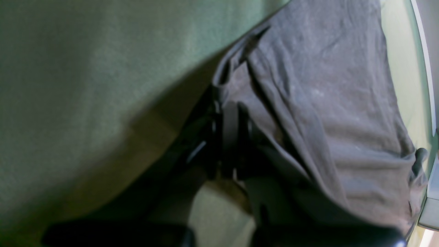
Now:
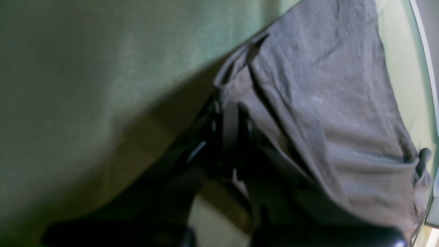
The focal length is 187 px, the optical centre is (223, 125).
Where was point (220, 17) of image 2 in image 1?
[220, 9]
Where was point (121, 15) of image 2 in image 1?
out of view
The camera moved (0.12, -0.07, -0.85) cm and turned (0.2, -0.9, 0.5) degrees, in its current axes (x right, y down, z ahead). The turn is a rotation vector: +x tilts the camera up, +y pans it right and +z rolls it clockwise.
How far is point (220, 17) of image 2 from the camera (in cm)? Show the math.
In image 1: (220, 9)
Lens distortion: small
With the camera's turn undone = (220, 9) rotated by (-0.2, 0.9, -0.5) degrees = (222, 10)
Shift in y = 10 − 17 = -7 px, too small to triangulate
Estimated depth ≈ 15.8 cm
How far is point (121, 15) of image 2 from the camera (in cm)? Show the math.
In image 1: out of view, so can't triangulate
Estimated depth ≈ 12.1 cm
